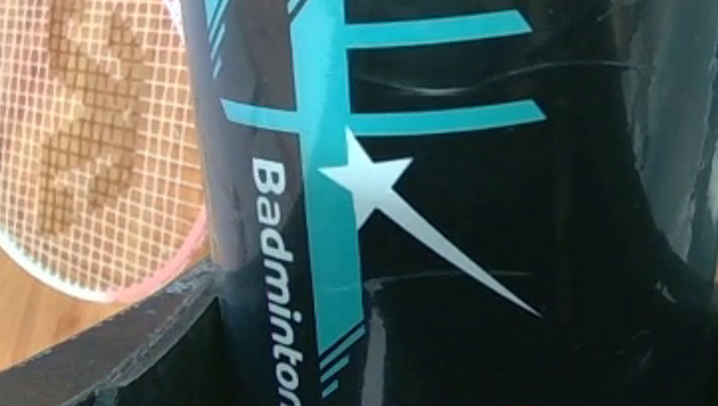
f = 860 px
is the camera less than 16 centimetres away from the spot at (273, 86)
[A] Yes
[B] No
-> A
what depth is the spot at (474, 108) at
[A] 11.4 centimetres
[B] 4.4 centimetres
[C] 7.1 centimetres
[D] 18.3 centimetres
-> C
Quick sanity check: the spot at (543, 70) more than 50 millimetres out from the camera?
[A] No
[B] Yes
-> B
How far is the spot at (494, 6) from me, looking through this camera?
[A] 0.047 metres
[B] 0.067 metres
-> B
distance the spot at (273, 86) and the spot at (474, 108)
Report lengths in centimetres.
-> 1.8 centimetres
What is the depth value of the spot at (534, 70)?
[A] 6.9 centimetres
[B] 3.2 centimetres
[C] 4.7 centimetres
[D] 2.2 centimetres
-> A
